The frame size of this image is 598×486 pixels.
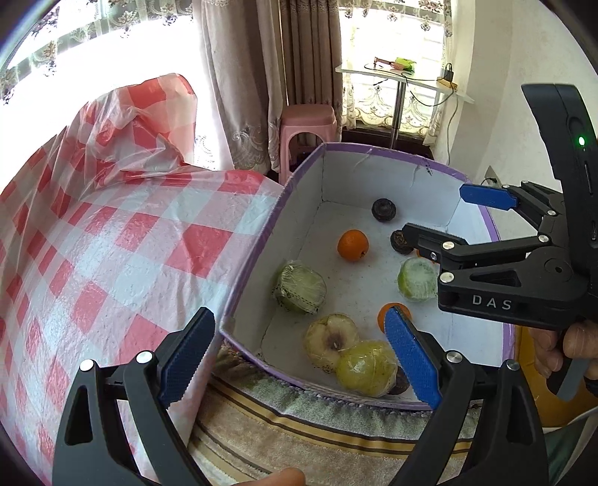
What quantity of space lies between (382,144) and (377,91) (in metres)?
0.439

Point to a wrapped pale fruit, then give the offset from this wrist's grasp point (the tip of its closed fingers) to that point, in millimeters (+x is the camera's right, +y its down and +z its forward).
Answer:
[331, 340], offset (32, 62, 95)

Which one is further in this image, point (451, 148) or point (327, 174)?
point (451, 148)

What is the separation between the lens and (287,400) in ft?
0.495

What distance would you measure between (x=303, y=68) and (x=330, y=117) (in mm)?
485

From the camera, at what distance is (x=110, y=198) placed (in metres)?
0.290

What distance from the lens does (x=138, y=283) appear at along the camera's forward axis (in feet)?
0.615

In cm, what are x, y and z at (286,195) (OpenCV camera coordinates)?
(-1.6, -5.9, 25.6)

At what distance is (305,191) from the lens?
0.313 meters

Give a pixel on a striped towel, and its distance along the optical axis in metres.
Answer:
(299,430), 0.121 metres

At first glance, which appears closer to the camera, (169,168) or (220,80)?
(169,168)

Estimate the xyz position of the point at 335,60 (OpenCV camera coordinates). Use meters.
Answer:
(0.211, -1.131, 1.032)

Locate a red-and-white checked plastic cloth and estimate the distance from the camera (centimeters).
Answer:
[112,243], 22.3 centimeters

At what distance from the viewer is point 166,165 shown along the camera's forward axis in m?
0.280

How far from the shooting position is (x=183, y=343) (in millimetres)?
78

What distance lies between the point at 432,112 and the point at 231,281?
185.9 centimetres

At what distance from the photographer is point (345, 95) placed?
4.407 ft

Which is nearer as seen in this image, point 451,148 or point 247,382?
point 247,382

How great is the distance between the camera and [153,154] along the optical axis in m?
0.269

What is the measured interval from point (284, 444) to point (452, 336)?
248 mm
